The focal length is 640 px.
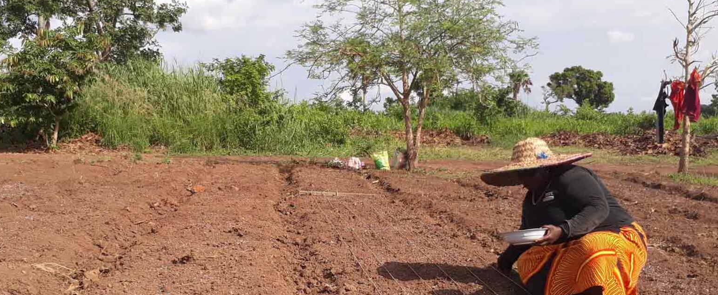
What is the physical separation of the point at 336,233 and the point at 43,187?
4246 millimetres

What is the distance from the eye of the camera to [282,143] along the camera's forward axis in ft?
51.6

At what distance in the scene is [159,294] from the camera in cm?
415

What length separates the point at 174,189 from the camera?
8.60 metres

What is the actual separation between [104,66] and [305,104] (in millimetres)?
5471

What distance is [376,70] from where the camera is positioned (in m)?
11.0

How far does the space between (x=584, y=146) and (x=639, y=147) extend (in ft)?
6.71

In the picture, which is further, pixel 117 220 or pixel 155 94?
pixel 155 94

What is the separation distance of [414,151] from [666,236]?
6108 mm

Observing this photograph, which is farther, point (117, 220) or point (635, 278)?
point (117, 220)

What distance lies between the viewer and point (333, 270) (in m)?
4.80

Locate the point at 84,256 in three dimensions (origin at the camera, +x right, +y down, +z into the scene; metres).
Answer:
(-2.26, 0.90, 5.26)

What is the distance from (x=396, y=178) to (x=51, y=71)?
24.7 ft

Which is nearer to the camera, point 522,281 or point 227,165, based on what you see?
point 522,281

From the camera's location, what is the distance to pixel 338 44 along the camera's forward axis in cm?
1100

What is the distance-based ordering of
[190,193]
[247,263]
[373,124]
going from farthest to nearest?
[373,124]
[190,193]
[247,263]

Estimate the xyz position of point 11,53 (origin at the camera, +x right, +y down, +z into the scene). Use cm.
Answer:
(-704, -191, 1291)

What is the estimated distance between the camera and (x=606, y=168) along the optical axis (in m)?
13.9

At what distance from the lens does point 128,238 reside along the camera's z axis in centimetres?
602

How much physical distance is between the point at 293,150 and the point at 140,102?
409cm

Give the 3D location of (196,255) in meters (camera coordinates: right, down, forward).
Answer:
(-1.28, 0.85, 5.04)

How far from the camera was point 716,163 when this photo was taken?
14.9 meters

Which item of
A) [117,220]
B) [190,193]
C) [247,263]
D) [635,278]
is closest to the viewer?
[635,278]
